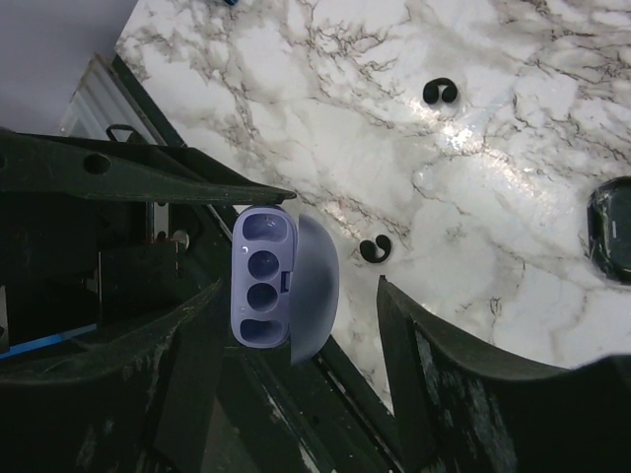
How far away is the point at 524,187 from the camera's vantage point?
0.280 m

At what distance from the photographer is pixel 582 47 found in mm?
267

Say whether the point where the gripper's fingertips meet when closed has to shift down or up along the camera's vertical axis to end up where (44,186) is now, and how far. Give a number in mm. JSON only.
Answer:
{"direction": "up", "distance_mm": 39}

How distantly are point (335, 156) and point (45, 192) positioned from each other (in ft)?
0.844

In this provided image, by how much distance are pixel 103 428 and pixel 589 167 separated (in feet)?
1.004

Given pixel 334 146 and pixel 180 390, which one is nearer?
pixel 180 390

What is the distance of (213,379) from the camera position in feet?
0.395

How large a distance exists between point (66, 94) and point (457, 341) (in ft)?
2.430

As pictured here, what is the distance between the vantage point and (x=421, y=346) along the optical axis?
0.280ft

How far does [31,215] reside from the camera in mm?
156

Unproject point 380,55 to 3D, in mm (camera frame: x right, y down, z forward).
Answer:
(56, -165, 348)

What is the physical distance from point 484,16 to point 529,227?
17.1 centimetres

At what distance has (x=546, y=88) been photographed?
10.88 inches

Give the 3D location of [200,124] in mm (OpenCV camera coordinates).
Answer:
(-142, -138, 467)

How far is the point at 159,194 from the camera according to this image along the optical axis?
0.160 m

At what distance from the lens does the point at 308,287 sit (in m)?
0.156

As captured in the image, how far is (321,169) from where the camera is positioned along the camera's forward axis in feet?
1.219

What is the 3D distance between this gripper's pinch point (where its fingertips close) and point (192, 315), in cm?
5.1

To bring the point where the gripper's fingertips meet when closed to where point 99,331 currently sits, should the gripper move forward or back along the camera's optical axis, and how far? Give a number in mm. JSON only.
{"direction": "forward", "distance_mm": 34}

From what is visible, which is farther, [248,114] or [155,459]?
[248,114]

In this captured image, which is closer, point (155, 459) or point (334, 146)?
point (155, 459)

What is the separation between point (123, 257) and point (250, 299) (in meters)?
0.077

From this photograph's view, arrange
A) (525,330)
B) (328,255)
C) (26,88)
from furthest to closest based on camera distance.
1. (26,88)
2. (525,330)
3. (328,255)

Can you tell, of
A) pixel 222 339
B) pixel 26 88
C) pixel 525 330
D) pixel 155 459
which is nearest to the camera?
pixel 155 459

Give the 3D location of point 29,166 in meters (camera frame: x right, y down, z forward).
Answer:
(-0.106, -0.027, 0.140)

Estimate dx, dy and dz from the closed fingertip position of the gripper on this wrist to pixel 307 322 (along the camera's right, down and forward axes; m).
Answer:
(0.002, 0.015, 0.010)
